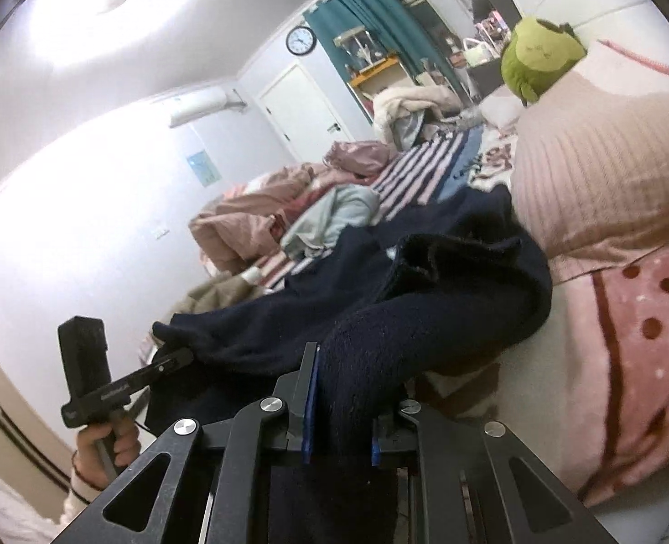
<question>If I'm looking through this camera, how far away is the surface at (490,495)? I need it in centimetres.</question>
<answer>4.2</answer>
<question>If I'm looking through this camera, how far away is the surface at (241,254)? I need it in centimetres.</question>
<answer>98.1</answer>
<question>If I'm looking through this camera, how far away is the surface at (374,170)? I need it in centimetres.</question>
<answer>122.7</answer>
<question>If I'm looking through this camera, how far away is the surface at (137,447)? I need it in centimetres.</question>
<answer>21.5</answer>
<question>If I'm looking through this camera, how far away is the surface at (375,60)? I need it in centimetres.</question>
<answer>229.9</answer>
<question>If I'm looking through this camera, how far away is the surface at (273,245)? I need it in centimetres.</question>
<answer>103.0</answer>
